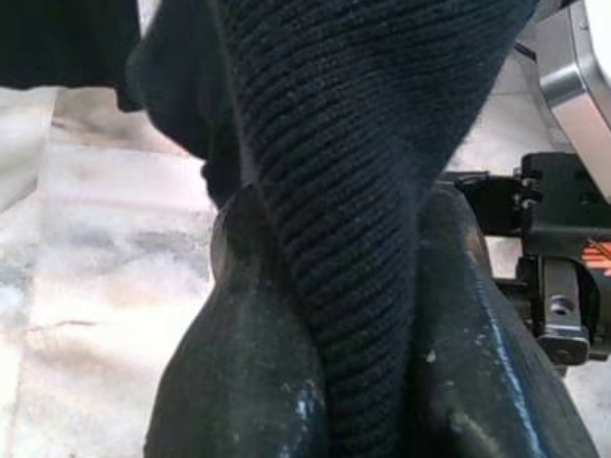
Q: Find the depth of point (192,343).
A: 6 cm
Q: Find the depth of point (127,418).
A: 85 cm
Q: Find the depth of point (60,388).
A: 86 cm
